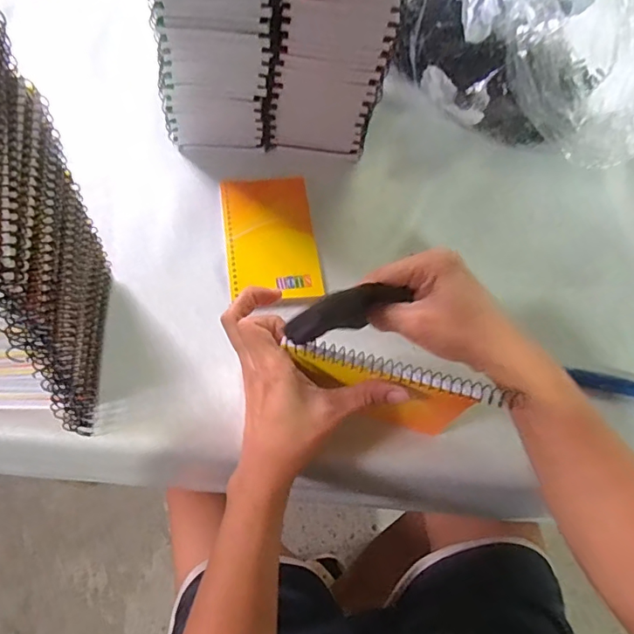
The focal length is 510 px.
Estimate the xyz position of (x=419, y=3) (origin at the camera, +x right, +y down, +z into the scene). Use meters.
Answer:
(0.090, -0.290, 0.518)

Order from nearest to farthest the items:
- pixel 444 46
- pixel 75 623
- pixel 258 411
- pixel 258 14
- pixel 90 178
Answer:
pixel 258 411, pixel 258 14, pixel 90 178, pixel 444 46, pixel 75 623

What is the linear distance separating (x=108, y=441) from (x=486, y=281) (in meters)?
0.349

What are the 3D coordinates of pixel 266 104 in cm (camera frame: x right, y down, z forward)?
(-4.9, -18.9, 47.0)

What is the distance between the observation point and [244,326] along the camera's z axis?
1.099ft

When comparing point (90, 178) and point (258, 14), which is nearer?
point (258, 14)

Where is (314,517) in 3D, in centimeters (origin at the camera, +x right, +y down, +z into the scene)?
(-0.9, 44.9, 110.6)

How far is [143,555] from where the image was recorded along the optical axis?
1014 millimetres

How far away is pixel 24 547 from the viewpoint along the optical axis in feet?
3.163

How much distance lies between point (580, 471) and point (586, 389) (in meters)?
0.131

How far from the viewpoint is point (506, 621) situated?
1.659 feet

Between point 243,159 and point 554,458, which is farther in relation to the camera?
point 243,159

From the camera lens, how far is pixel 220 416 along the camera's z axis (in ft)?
1.251

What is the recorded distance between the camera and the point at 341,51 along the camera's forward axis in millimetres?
432

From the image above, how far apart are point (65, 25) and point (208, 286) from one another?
35.2 cm

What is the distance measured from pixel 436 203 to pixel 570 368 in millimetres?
190

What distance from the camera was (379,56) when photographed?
432 millimetres

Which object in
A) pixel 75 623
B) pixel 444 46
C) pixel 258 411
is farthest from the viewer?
pixel 75 623

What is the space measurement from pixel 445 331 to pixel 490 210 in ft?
0.742

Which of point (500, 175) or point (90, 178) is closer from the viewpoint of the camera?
point (90, 178)

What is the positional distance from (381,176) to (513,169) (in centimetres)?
12.8

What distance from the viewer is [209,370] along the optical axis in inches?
15.74

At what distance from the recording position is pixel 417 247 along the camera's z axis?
0.486 m
